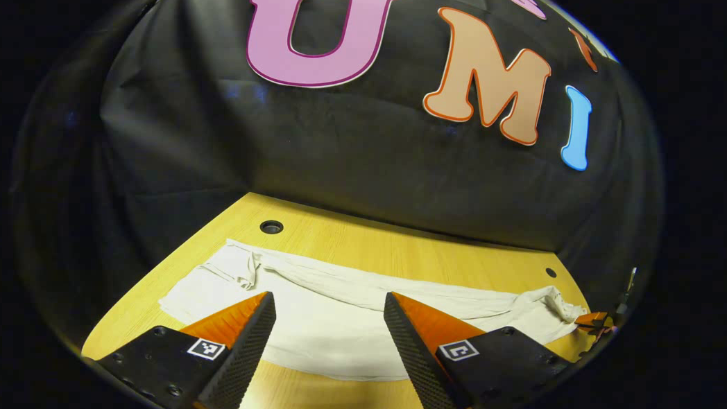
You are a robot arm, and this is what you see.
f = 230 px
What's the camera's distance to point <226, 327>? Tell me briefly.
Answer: About 8 cm from the camera.
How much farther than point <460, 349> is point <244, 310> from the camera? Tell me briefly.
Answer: 4 cm.
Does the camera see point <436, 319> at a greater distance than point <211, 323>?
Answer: Yes
